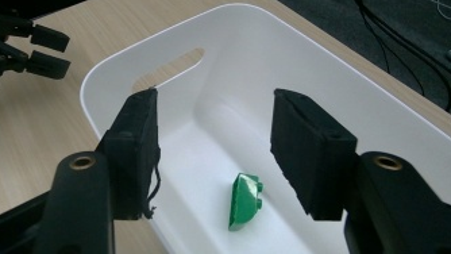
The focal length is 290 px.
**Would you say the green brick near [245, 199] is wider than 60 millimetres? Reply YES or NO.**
NO

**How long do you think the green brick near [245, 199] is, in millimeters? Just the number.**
45

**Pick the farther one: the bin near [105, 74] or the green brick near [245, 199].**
green brick

